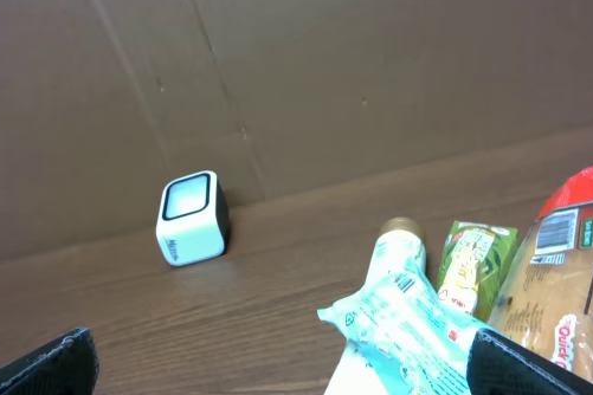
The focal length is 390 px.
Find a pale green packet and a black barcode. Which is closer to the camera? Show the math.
Pale green packet: pixel (411, 334), depth ≈ 23.7 cm
Black barcode: pixel (556, 235), depth ≈ 29.2 cm
Depths: 23.7 < 29.2
Answer: pale green packet
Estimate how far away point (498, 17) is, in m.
0.492
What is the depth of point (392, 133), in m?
0.581
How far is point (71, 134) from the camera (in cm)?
65.9
